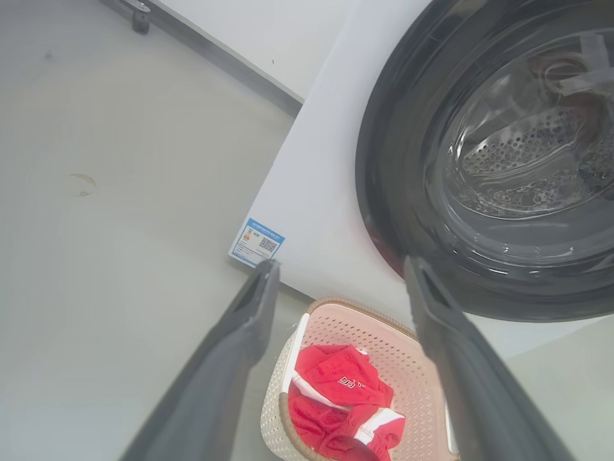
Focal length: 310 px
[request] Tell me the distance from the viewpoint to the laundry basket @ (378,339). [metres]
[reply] 0.561 m.
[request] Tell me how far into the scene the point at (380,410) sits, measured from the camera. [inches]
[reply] 18.1 in.
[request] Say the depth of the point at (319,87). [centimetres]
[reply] 38.2 cm.
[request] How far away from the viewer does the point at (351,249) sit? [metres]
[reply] 0.533 m.
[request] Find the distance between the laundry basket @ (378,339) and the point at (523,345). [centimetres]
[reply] 30.8 cm.
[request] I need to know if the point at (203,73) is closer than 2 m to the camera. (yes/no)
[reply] Yes.
